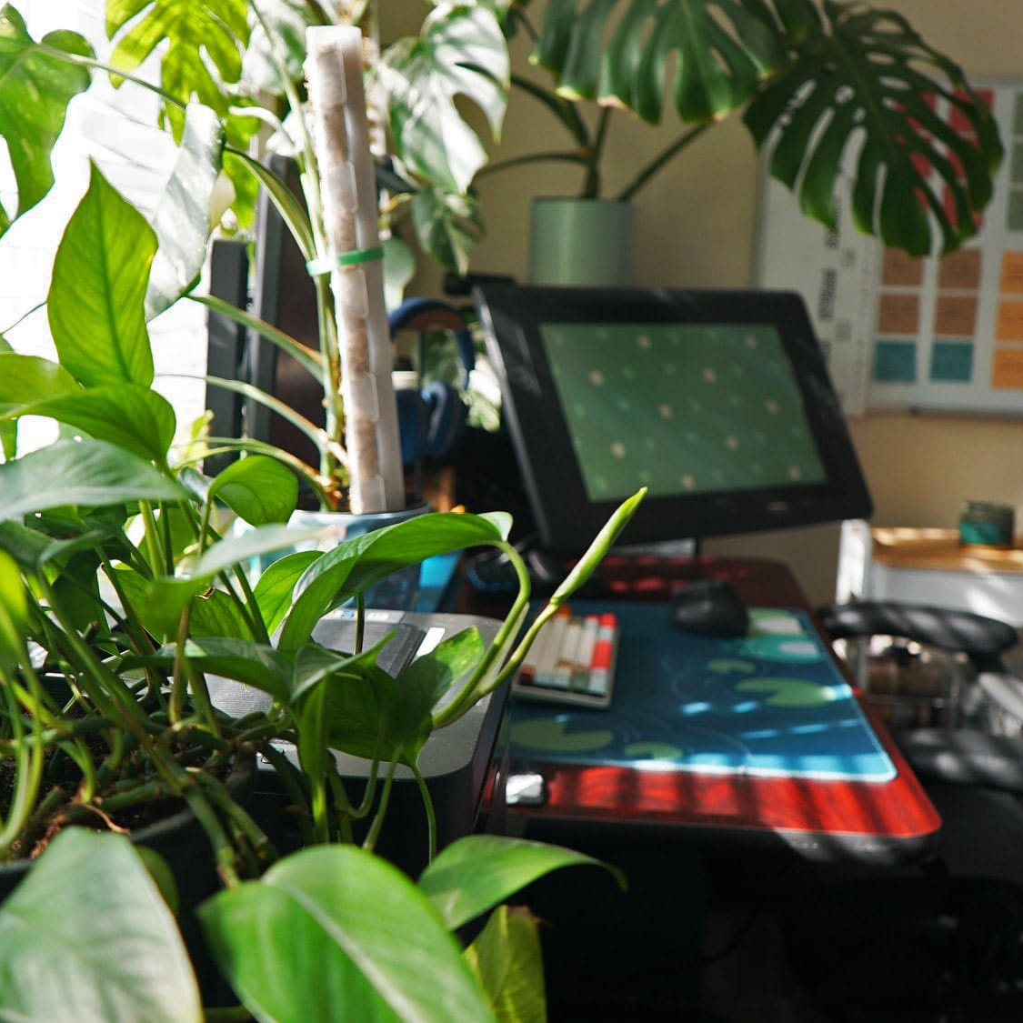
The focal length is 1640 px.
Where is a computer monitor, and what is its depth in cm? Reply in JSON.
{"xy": [670, 410], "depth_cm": 228.6}
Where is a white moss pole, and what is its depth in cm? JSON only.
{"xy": [354, 277], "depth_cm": 149.0}
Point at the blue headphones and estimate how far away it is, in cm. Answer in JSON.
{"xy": [436, 397], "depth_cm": 238.7}
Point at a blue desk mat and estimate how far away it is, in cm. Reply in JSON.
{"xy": [712, 705], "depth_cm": 193.0}
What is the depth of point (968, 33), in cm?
338.4
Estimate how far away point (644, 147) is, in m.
3.46
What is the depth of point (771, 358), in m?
2.43
